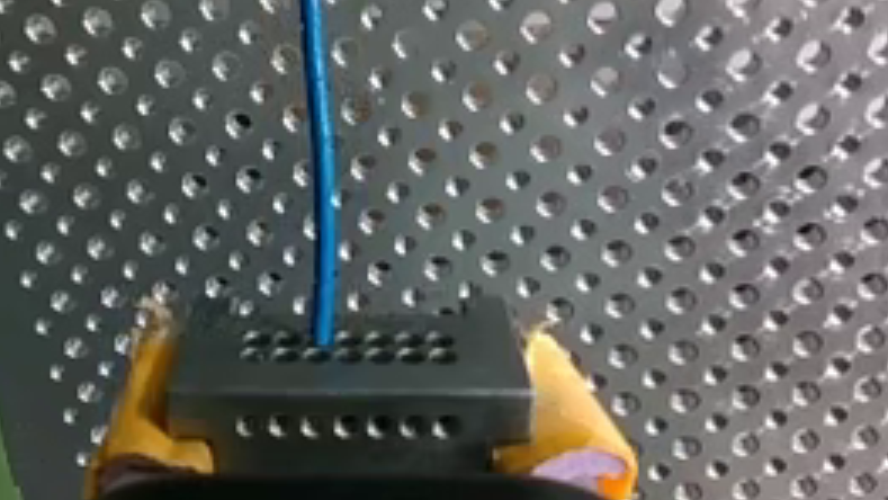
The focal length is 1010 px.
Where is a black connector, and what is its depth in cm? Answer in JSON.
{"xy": [349, 383], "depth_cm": 11.6}
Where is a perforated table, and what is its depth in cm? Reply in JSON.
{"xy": [707, 136], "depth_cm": 32.3}
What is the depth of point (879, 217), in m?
0.327
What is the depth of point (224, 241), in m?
0.360
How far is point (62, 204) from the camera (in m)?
0.362
